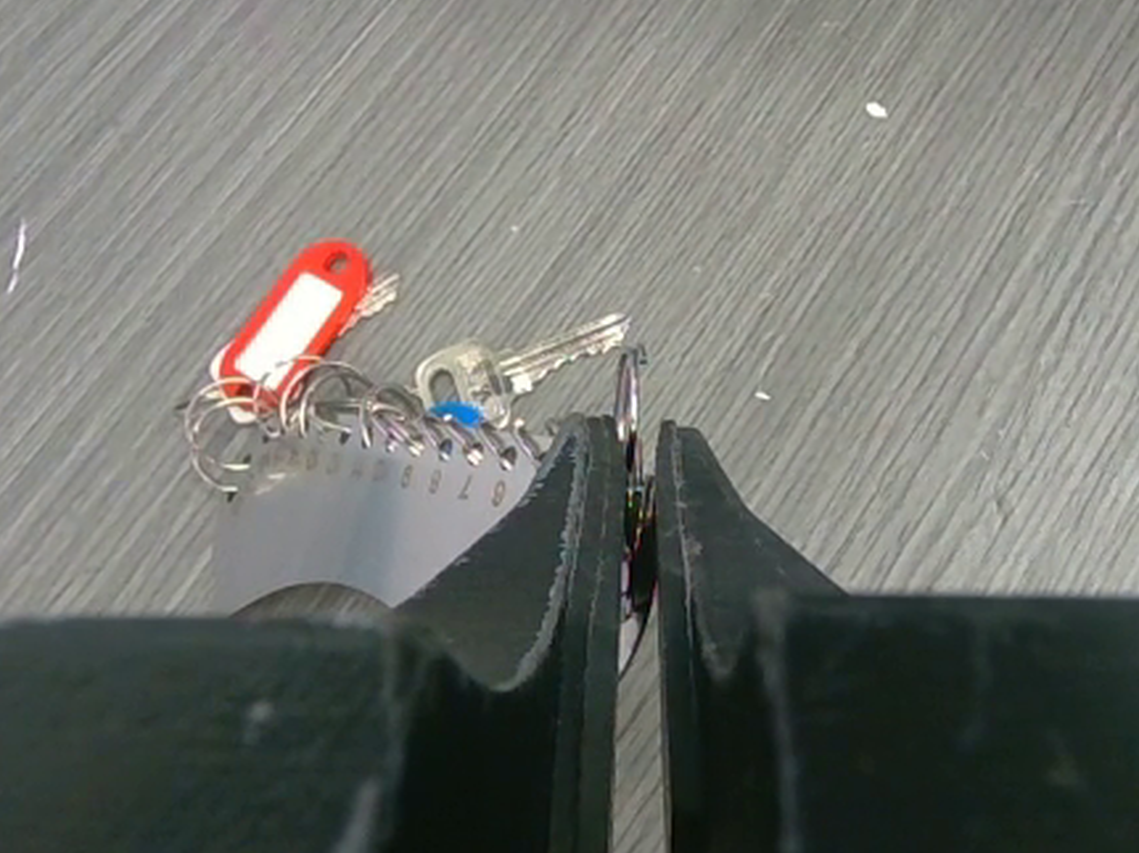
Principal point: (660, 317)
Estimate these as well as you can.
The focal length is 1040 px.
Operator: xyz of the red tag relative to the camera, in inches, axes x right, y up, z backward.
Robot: (-3.5, 0.1, -10.3)
